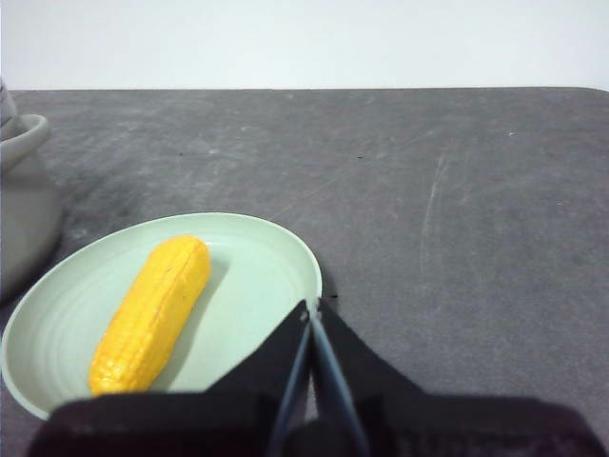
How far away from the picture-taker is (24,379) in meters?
0.243

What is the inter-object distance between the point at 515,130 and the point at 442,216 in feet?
0.804

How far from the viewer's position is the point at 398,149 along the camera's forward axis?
1.745 ft

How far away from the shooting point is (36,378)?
25.1cm

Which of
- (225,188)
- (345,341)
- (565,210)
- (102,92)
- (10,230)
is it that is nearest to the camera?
(345,341)

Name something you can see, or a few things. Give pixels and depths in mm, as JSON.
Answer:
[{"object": "plate", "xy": [275, 275], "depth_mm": 328}, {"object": "corn", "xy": [157, 309], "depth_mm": 257}]

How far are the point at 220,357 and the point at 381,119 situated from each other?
45.7cm

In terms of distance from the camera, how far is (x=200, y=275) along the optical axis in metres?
0.308

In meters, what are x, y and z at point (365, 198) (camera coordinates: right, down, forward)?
(0.054, -0.029, 0.433)

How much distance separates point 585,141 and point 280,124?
1.296 feet

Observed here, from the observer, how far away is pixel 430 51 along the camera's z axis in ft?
2.317

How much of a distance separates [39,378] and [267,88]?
63.9 centimetres

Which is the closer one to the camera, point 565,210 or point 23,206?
point 23,206

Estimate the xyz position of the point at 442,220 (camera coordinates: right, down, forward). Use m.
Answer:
(0.120, -0.006, 0.393)

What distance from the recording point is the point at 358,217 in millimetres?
404

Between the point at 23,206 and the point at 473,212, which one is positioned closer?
the point at 23,206

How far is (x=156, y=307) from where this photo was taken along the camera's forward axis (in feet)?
0.846

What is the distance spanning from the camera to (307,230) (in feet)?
1.281
